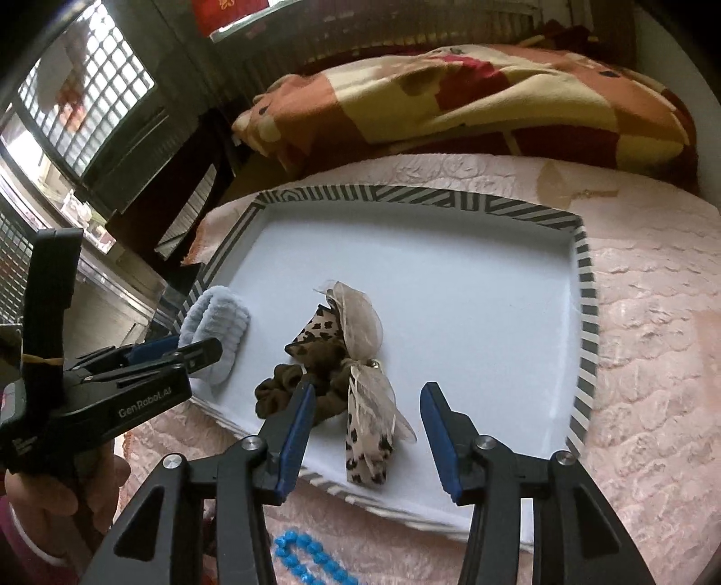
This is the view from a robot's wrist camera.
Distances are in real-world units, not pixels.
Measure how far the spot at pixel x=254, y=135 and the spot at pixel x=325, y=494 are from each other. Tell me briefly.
Roughly 36.6 cm in a straight line.
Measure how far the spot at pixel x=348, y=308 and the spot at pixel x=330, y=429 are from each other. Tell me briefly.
Roughly 8.2 cm in a straight line.
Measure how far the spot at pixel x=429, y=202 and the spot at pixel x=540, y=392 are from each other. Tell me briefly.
Roughly 17.1 cm in a straight line.
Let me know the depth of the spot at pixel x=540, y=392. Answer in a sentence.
It's about 14.6 cm away.
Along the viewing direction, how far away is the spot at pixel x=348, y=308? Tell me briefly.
17.7 cm.
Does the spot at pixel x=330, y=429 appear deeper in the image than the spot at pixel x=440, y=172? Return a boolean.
false
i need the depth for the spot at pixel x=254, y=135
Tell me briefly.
Close to 26.0 cm.
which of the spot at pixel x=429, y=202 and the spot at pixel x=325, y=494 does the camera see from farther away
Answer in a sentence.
The spot at pixel x=429, y=202 is deeper.
